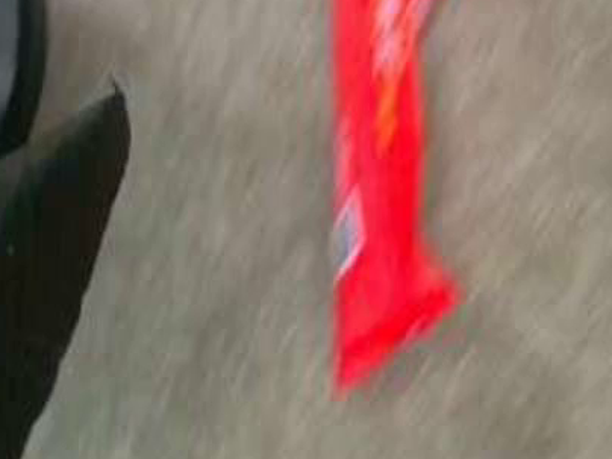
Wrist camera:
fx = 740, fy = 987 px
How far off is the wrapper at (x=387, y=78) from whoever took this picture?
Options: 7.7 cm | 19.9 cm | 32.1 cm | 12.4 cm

32.1 cm

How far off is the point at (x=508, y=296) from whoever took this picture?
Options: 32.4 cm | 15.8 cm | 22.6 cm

32.4 cm

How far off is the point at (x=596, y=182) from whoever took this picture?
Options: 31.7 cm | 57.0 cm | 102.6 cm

31.7 cm

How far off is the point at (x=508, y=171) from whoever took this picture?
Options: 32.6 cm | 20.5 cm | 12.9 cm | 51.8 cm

32.6 cm

